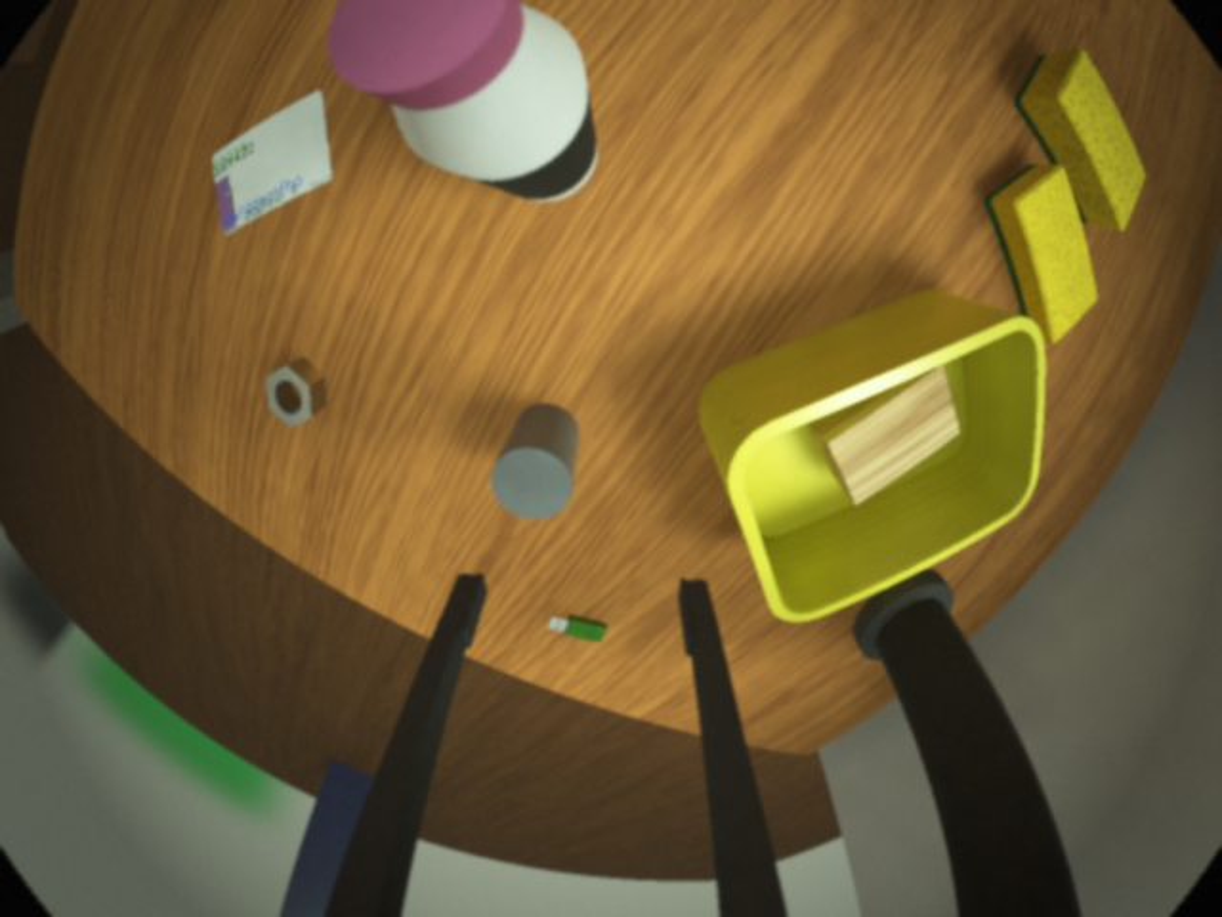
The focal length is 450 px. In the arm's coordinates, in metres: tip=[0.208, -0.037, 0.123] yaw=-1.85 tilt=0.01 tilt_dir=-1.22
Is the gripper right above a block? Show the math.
Block: at (886, 432)
Where the gripper would land: (592, 442)
Gap right in the picture ~ 0.143 m
Gap up in the picture ~ 0.025 m
Picture right, in the arm's axes = (cos(yaw), sin(yaw)) = (cos(-1.85), sin(-1.85)) = (-0.276, -0.961)
Picture up, in the arm's axes = (-sin(yaw), cos(yaw)) = (0.961, -0.276)
Move = gap right * picture right + gap up * picture up = 0.143 * (-0.276, -0.961) + 0.025 * (0.961, -0.276) = (-0.015, -0.144) m
Goal = tip + move = (0.208, -0.037) + (-0.015, -0.144) = (0.193, -0.181) m
Distance to move = sqrt((-0.015)**2 + (-0.144)**2) = 0.145 m
Lined up (within 0.02 m)? 0.145 >= 0.02, so no
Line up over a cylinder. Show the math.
Cylinder: at (537, 463)
Where the gripper would land: (592, 442)
Gap right in the picture ~ -0.020 m
Gap up in the picture ~ 0.015 m, ignoring height (the point only appears below the landing spot because of the viewpoint)
Picture right, in the arm's axes = (cos(yaw), sin(yaw)) = (cos(-1.85), sin(-1.85)) = (-0.276, -0.961)
Picture up, in the arm's axes = (-sin(yaw), cos(yaw)) = (0.961, -0.276)
Move = gap right * picture right + gap up * picture up = -0.020 * (-0.276, -0.961) + 0.015 * (0.961, -0.276) = (0.020, 0.015) m
Goal = tip + move = (0.208, -0.037) + (0.020, 0.015) = (0.228, -0.022) m
Distance to move = sqrt(0.020**2 + 0.015**2) = 0.025 m
Lined up to begin with (within 0.02 m)? 0.025 >= 0.02, so no
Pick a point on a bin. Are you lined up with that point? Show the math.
Bin: at (923, 503)
Where the gripper would land: (592, 442)
Gap right in the picture ~ 0.192 m
Gap up in the picture ~ -0.022 m
Picture right, in the arm's axes = (cos(yaw), sin(yaw)) = (cos(-1.85), sin(-1.85)) = (-0.276, -0.961)
Picture up, in the arm's axes = (-sin(yaw), cos(yaw)) = (0.961, -0.276)
Move = gap right * picture right + gap up * picture up = 0.192 * (-0.276, -0.961) + (-0.022) * (0.961, -0.276) = (-0.074, -0.178) m
Goal = tip + move = (0.208, -0.037) + (-0.074, -0.178) = (0.134, -0.215) m
Distance to move = sqrt((-0.074)**2 + (-0.178)**2) = 0.193 m
Lined up (within 0.02 m)? 0.193 >= 0.02, so no
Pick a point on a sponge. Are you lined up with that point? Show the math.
Sponge: at (1043, 247)
Where the gripper would land: (592, 442)
Gap right in the picture ~ 0.243 m
Gap up in the picture ~ 0.137 m
Picture right, in the arm's axes = (cos(yaw), sin(yaw)) = (cos(-1.85), sin(-1.85)) = (-0.276, -0.961)
Picture up, in the arm's axes = (-sin(yaw), cos(yaw)) = (0.961, -0.276)
Move = gap right * picture right + gap up * picture up = 0.243 * (-0.276, -0.961) + 0.137 * (0.961, -0.276) = (0.065, -0.271) m
Goal = tip + move = (0.208, -0.037) + (0.065, -0.271) = (0.273, -0.308) m
Distance to move = sqrt(0.065**2 + (-0.271)**2) = 0.279 m
Lined up (within 0.02 m)? 0.279 >= 0.02, so no
